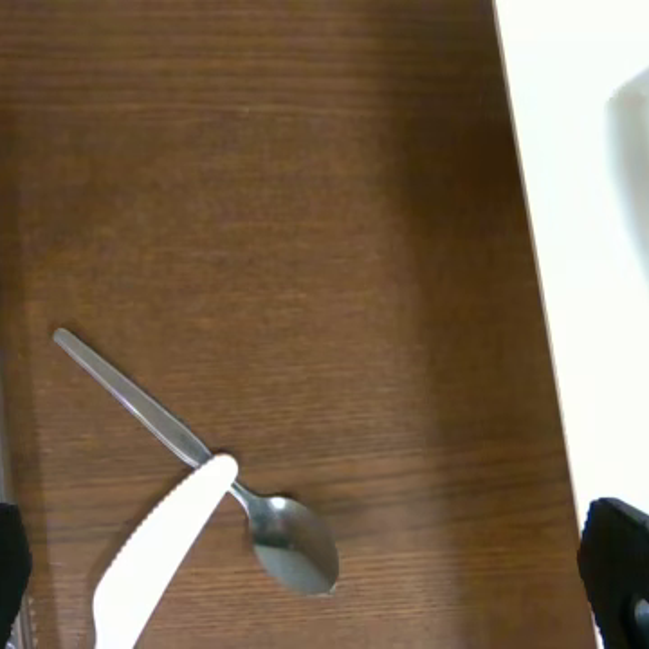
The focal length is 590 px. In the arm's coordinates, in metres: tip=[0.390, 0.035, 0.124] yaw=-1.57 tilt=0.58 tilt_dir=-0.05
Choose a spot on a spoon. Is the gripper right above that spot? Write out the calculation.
Spoon: at (292, 539)
Where the gripper would land: (293, 453)
Gap right in the picture ≈ 0.000 m
Gap up in the picture ≈ -0.030 m
Picture right, in the arm's axes = (cos(yaw), sin(yaw)) = (cos(-1.57), sin(-1.57)) = (0.001, -1.000)
Picture up, in the arm's axes = (-sin(yaw), cos(yaw)) = (1.000, 0.001)
Move = gap right × picture right + gap up × picture up = 0.000 × (0.001, -1.000) + (-0.030) × (1.000, 0.001) = (-0.030, 0.000) m
Target = tip + move = (0.390, 0.035) + (-0.030, 0.000) = (0.360, 0.035) m
Distance to move = √((-0.030)² + 0.000²) = 0.030 m
Lined up (within 0.02 m)? 0.030 ≥ 0.02, so no
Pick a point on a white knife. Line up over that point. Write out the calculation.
White knife: at (145, 566)
Where the gripper would land: (293, 453)
Gap right in the picture ≈ -0.055 m
Gap up in the picture ≈ -0.042 m
Picture right, in the arm's axes = (cos(yaw), sin(yaw)) = (cos(-1.57), sin(-1.57)) = (0.001, -1.000)
Picture up, in the arm's axes = (-sin(yaw), cos(yaw)) = (1.000, 0.001)
Move = gap right × picture right + gap up × picture up = -0.055 × (0.001, -1.000) + (-0.042) × (1.000, 0.001) = (-0.042, 0.055) m
Target = tip + move = (0.390, 0.035) + (-0.042, 0.055) = (0.348, 0.090) m
Distance to move = √((-0.042)² + 0.055²) = 0.069 m
Lined up already (within 0.02 m)? 0.069 ≥ 0.02, so no
